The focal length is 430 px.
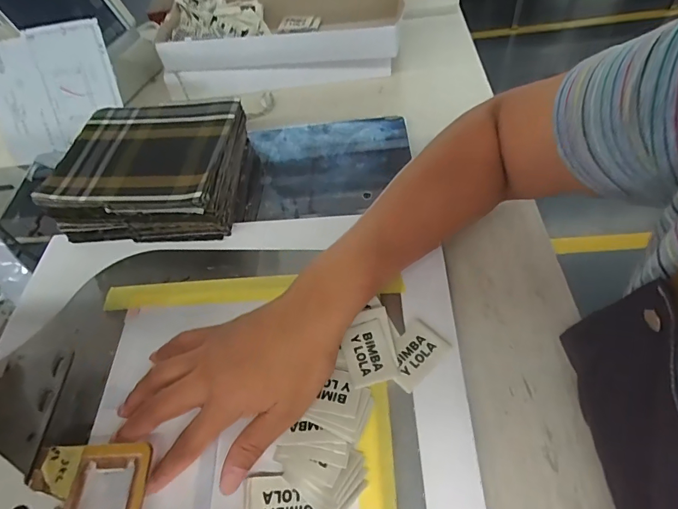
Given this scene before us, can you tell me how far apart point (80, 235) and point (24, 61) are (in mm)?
252

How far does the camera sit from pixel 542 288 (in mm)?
368

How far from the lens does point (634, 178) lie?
0.265 metres

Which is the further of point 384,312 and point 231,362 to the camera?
point 384,312

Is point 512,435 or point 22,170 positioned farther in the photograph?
point 22,170

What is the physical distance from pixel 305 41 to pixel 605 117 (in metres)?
0.367

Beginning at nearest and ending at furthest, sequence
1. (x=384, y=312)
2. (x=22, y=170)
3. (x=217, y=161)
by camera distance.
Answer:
(x=384, y=312) < (x=217, y=161) < (x=22, y=170)

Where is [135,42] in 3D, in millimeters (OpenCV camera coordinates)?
(-284, -297, 595)

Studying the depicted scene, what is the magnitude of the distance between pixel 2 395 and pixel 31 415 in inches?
1.24

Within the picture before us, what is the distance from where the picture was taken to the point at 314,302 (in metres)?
0.287

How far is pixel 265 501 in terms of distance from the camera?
27.2cm

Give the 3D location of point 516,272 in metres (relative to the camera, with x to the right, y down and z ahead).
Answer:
(0.157, 0.016, 0.377)

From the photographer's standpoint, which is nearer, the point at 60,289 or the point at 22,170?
the point at 60,289

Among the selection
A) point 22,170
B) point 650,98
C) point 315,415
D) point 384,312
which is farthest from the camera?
point 22,170

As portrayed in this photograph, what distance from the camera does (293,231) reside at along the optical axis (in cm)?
41.0

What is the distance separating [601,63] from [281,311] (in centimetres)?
26.4

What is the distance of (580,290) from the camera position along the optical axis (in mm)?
763

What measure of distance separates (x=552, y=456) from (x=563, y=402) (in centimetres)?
4.0

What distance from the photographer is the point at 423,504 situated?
270 mm

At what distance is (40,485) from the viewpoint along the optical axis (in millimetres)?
277

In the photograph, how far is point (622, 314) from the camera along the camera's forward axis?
0.239 metres

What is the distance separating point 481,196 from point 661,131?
0.458 feet

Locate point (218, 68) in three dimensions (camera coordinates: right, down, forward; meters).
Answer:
(-0.158, -0.243, 0.556)
